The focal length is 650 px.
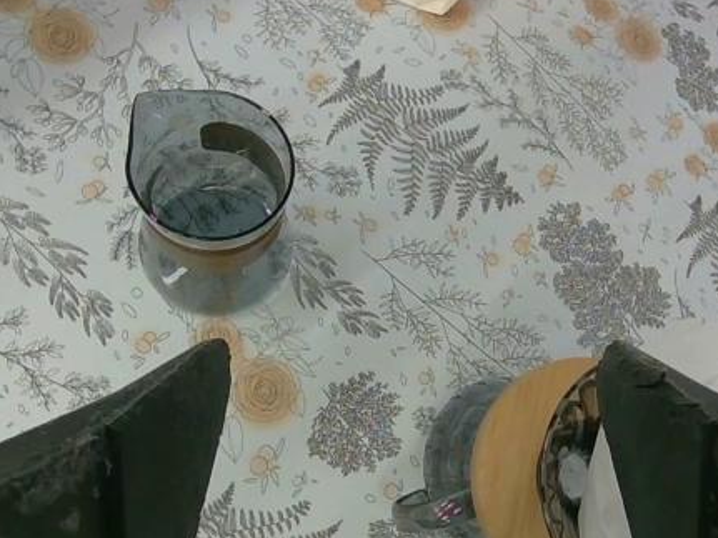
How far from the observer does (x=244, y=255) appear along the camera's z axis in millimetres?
330

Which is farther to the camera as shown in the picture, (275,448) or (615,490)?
(275,448)

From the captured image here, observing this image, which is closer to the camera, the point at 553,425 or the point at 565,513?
the point at 565,513

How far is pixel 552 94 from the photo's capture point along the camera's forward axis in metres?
0.495

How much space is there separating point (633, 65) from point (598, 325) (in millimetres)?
225

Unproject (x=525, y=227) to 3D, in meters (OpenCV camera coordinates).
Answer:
(0.120, -0.030, 0.461)

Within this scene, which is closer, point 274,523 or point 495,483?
point 495,483

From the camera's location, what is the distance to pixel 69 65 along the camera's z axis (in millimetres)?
431

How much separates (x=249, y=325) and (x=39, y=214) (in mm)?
139

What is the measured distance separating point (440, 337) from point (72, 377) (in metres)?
0.221

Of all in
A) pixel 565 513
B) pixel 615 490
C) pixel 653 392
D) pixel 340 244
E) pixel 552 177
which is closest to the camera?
pixel 653 392

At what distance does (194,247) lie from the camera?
0.303 m

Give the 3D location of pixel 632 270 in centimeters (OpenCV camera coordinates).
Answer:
(20.3, 0.1, 46.8)

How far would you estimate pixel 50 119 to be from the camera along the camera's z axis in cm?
42.0

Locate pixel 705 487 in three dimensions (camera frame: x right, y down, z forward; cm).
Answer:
(5.1, 3.2, 9.1)

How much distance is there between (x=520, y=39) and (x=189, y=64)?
9.81 inches

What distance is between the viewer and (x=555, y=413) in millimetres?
304

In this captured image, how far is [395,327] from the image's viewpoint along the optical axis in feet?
1.392

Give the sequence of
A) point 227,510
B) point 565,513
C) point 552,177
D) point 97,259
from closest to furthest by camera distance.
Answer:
point 565,513 → point 227,510 → point 97,259 → point 552,177

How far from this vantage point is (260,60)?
457 mm

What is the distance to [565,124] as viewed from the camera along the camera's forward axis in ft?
1.610

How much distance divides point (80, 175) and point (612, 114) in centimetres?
38.5

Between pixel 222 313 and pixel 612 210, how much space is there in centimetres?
29.2
